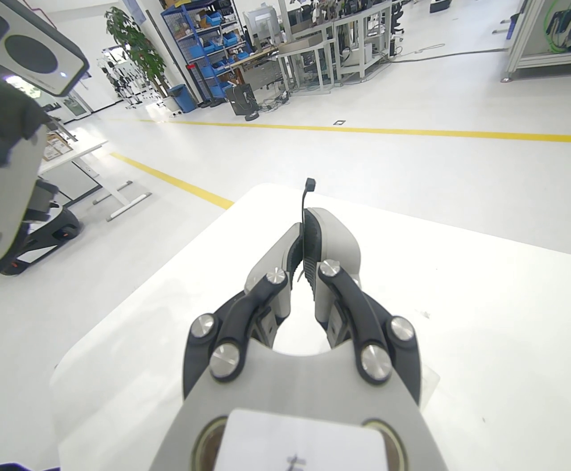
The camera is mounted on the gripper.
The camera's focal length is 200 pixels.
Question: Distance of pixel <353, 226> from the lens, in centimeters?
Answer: About 43.2 centimeters

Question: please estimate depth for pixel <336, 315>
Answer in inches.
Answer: About 3.2 inches

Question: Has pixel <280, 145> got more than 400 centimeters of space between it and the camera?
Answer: No

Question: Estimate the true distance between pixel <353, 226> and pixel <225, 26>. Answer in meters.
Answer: About 5.559 meters

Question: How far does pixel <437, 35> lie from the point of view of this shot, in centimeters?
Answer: About 376.4 centimeters

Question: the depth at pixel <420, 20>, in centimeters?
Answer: About 474.9 centimeters

